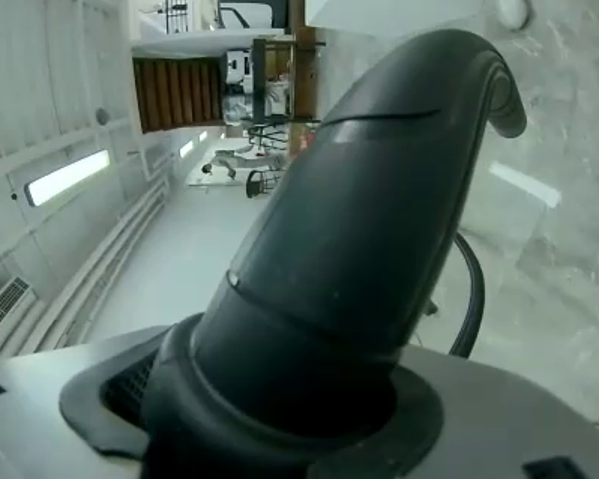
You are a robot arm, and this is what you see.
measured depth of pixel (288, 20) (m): 2.4
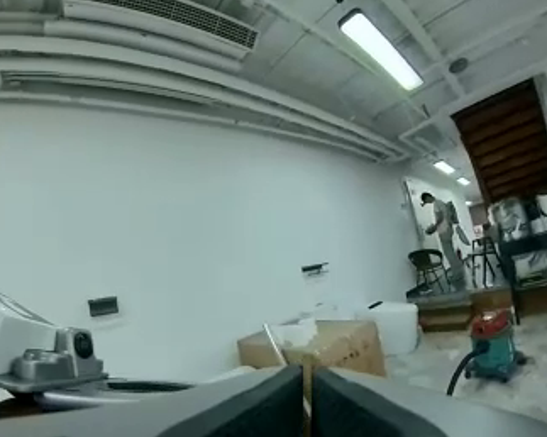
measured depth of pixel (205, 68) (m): 1.7
